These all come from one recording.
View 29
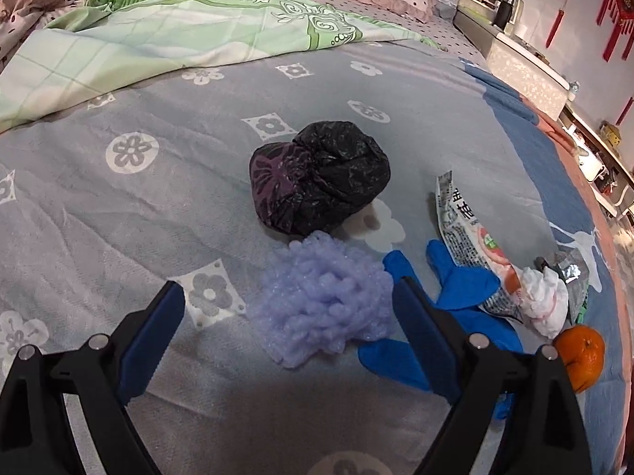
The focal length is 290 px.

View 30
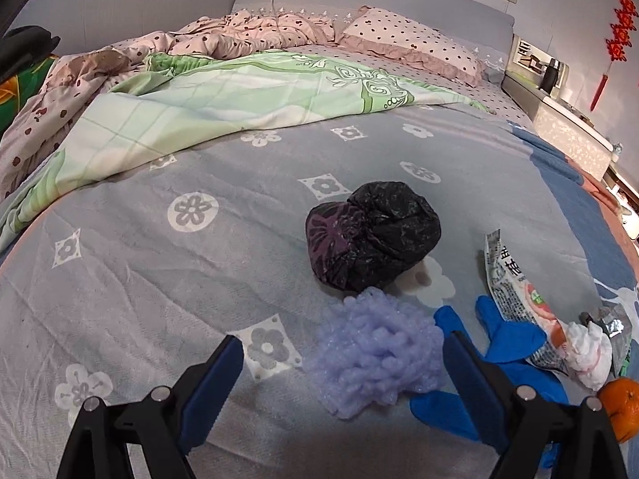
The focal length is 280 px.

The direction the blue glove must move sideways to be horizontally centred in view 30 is left.
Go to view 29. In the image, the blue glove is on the right.
